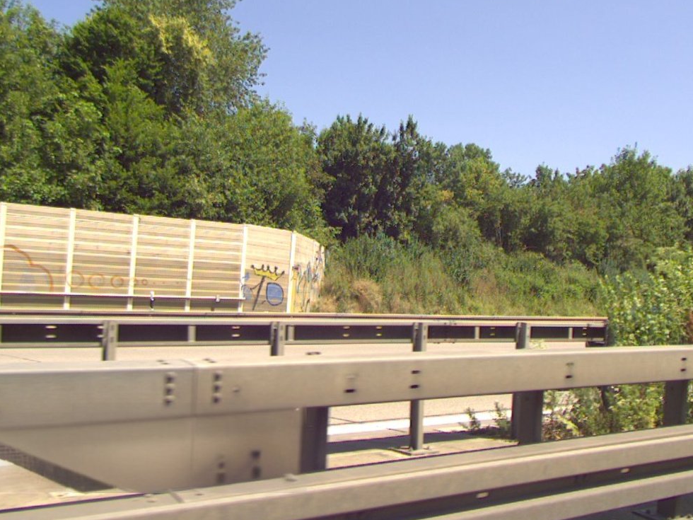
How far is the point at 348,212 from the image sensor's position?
36170 millimetres

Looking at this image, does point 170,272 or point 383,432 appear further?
point 170,272

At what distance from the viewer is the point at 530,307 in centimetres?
3687

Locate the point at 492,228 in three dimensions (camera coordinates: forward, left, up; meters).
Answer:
(43.93, -8.97, 1.84)

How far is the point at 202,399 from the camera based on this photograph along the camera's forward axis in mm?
2427

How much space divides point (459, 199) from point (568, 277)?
26.1 ft

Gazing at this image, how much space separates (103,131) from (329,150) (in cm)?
1426

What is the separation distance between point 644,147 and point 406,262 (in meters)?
26.0

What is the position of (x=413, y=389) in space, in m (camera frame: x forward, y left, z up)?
(2.97, -0.28, -0.53)

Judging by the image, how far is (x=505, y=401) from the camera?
363 centimetres

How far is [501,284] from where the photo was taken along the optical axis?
37621 mm

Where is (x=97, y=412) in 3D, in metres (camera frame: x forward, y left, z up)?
(2.21, 0.82, -0.48)

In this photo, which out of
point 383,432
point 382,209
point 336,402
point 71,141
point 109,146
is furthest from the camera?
point 382,209

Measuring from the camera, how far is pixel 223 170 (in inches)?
1092

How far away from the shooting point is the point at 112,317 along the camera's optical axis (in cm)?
451

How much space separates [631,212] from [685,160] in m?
10.9

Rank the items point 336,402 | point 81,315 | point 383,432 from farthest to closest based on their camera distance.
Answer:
point 383,432
point 81,315
point 336,402

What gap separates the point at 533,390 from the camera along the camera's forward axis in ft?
11.2

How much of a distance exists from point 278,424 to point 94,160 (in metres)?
22.5

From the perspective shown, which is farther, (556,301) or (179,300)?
(556,301)

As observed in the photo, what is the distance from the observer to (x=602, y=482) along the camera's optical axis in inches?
134

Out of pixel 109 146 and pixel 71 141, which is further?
pixel 109 146

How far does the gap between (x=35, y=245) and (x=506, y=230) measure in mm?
29461
